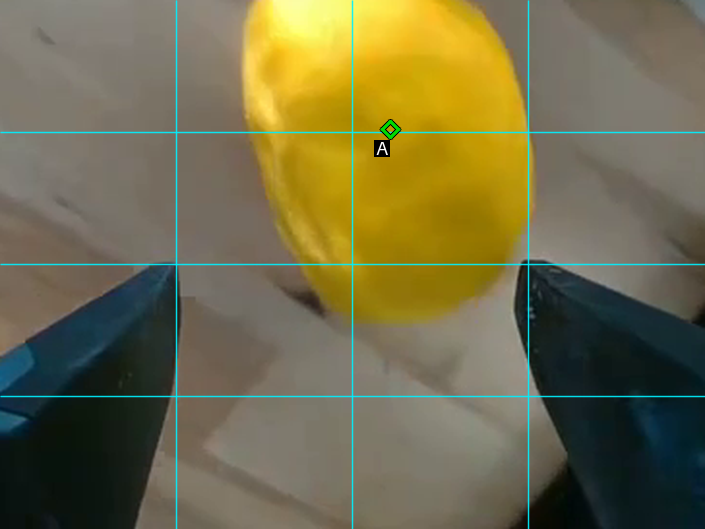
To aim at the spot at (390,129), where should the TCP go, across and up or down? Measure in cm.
Right 0.2 cm, up 3.1 cm
